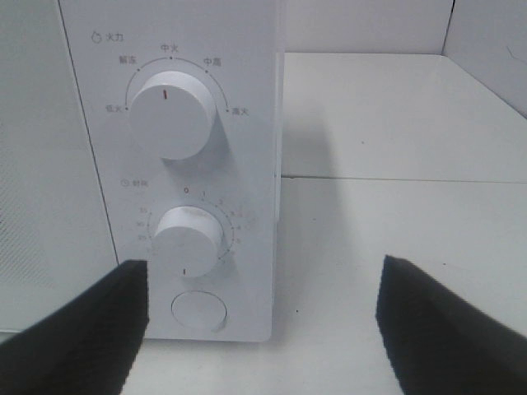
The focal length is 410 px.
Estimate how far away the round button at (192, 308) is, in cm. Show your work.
Real size: about 3.6 cm
Edges: (171, 304), (226, 316)
Size in the image = sqrt((226 - 171)^2 + (316 - 304)^2) = 56 px
Depth = focal length * real size / size in the image = 410 * 3.6 / 56 = 26.4 cm
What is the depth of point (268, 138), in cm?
20.3
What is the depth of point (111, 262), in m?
0.249
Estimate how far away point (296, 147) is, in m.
0.569
